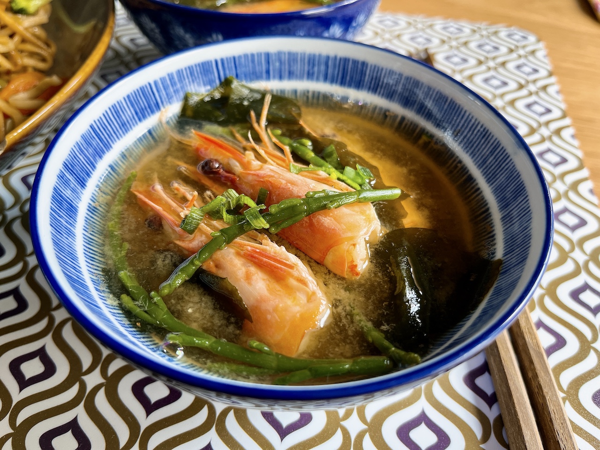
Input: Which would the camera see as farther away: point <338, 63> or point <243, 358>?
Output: point <338, 63>
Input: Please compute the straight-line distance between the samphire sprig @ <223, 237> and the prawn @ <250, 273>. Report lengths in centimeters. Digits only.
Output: 1.3
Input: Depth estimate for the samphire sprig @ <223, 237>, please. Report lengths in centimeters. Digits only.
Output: 17.5
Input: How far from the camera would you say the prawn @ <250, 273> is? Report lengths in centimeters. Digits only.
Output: 17.3
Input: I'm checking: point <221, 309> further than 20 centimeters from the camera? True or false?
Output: false
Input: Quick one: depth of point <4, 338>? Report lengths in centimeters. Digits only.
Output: 18.0
